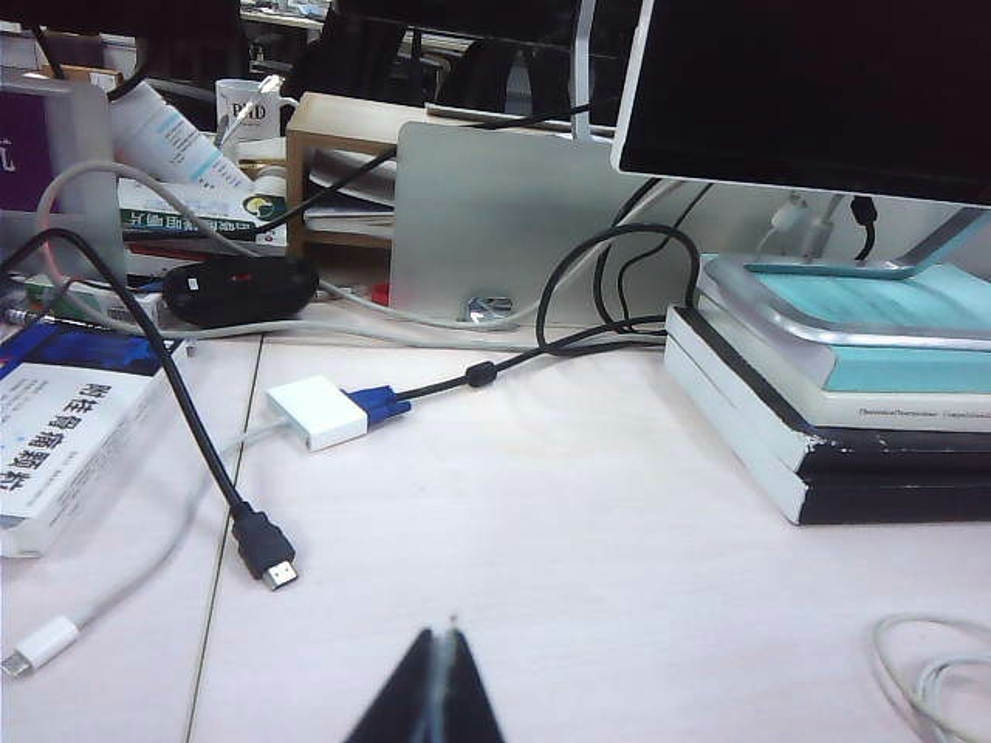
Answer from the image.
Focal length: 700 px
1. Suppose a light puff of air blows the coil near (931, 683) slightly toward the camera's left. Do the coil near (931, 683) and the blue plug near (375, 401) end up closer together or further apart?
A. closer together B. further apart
A
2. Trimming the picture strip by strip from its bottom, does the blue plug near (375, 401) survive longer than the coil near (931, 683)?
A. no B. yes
B
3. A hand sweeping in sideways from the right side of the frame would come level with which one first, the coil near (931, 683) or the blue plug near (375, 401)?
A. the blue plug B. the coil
B
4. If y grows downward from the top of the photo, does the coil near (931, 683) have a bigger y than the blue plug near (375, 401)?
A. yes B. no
A
